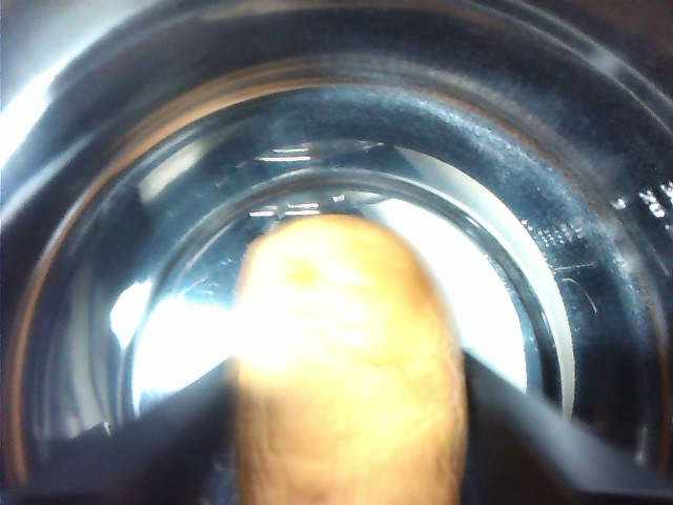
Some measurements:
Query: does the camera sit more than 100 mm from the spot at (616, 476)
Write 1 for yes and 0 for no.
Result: 0
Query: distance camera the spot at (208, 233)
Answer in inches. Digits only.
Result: 6.3
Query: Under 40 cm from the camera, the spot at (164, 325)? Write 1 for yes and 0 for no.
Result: 1
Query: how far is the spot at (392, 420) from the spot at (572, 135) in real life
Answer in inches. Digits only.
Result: 3.5
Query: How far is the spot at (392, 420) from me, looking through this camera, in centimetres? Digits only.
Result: 9.1
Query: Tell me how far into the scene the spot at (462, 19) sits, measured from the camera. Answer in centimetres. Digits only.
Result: 11.9
